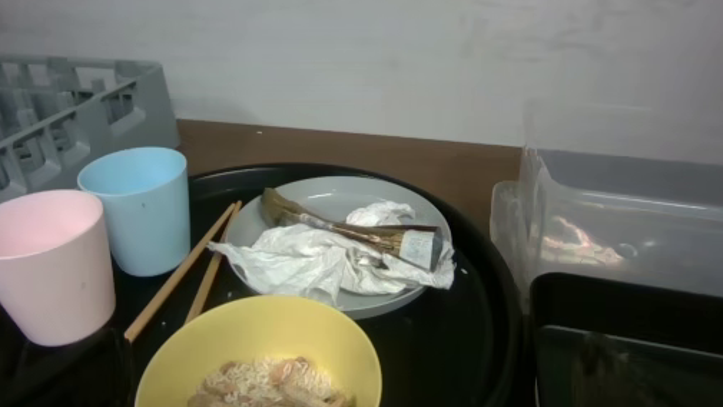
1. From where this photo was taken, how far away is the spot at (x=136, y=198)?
0.313 m
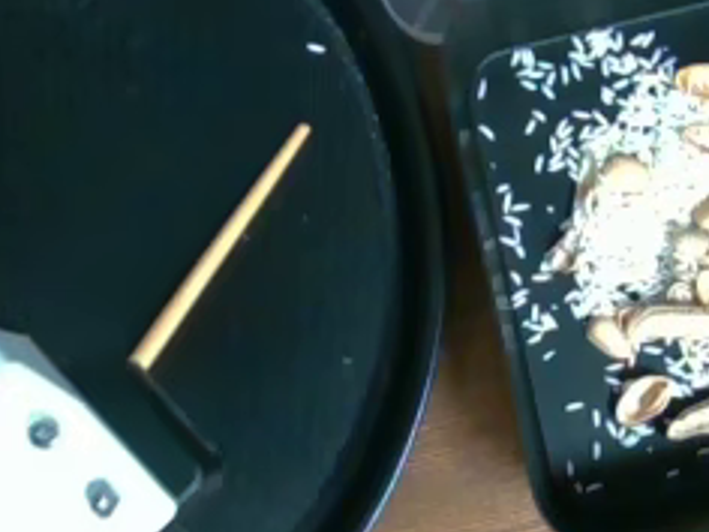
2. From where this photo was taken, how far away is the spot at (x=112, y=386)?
0.216 m
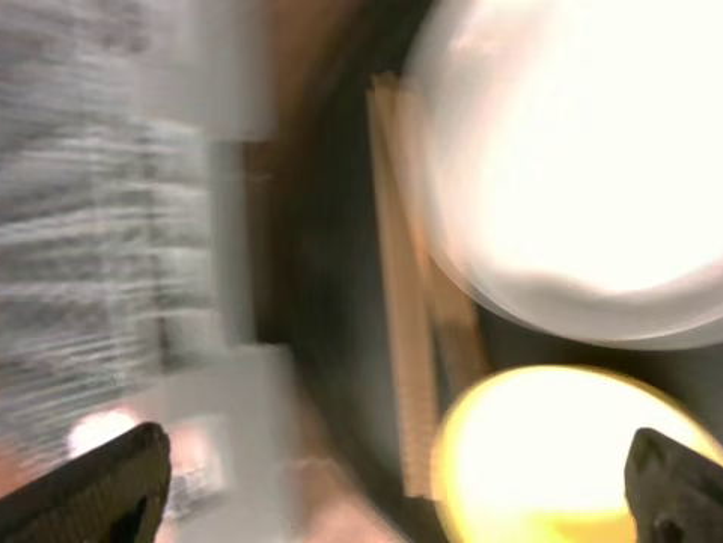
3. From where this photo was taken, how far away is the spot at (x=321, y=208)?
0.327 m
